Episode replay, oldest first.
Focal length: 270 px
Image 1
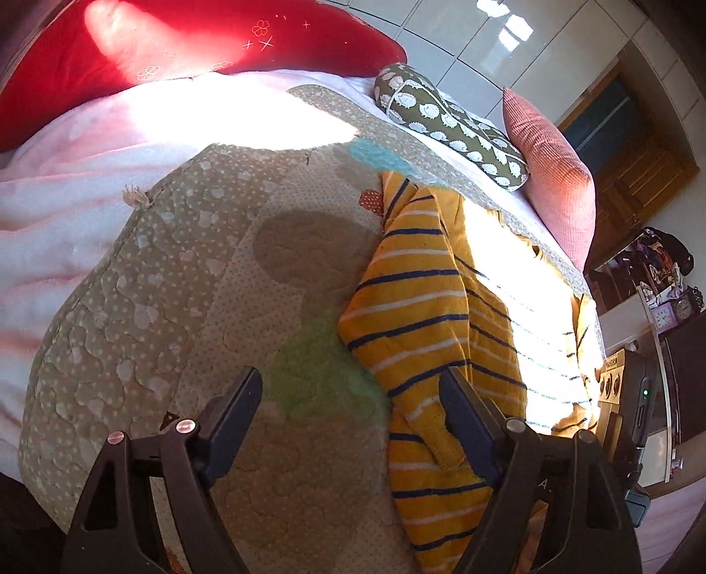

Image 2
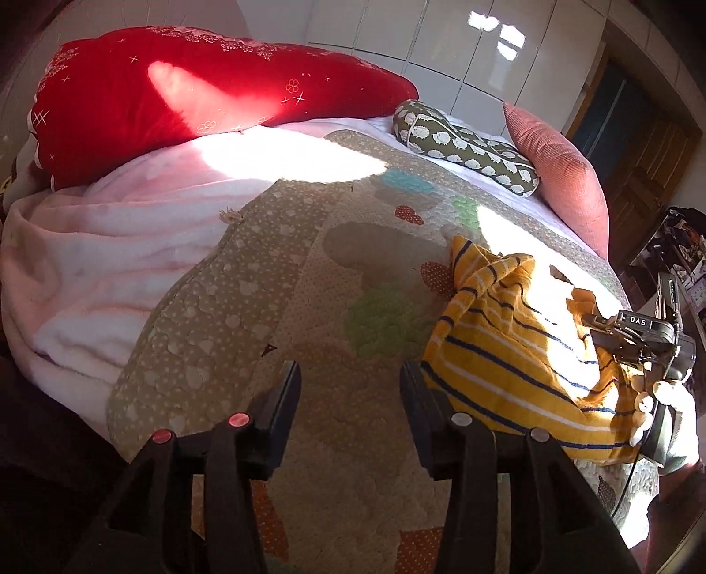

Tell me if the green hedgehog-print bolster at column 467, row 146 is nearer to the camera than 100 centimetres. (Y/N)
Y
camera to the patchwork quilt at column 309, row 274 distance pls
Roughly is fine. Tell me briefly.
Roughly 26 centimetres.
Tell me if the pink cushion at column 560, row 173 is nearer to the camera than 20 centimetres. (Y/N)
N
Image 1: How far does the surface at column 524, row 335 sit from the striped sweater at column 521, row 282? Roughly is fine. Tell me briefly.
~9 centimetres
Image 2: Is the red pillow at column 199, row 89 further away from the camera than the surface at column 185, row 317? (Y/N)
Y
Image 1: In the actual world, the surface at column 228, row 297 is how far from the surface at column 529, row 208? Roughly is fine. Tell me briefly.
Looks like 76 centimetres.
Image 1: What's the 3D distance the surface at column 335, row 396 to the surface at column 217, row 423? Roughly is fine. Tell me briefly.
~11 centimetres
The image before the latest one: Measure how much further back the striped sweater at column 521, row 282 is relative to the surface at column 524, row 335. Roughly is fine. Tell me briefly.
Just about 5 centimetres.
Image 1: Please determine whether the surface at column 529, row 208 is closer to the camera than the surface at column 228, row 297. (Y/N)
N
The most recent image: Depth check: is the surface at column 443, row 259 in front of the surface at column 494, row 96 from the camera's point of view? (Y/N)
Y
